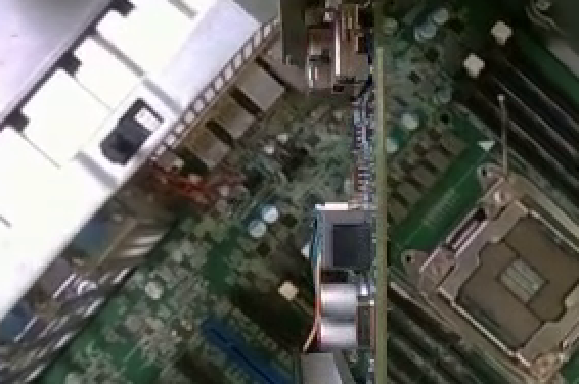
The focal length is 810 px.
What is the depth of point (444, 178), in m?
0.388
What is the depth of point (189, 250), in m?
0.387
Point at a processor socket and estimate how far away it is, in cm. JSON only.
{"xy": [518, 278], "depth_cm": 38.7}
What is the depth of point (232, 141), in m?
0.378
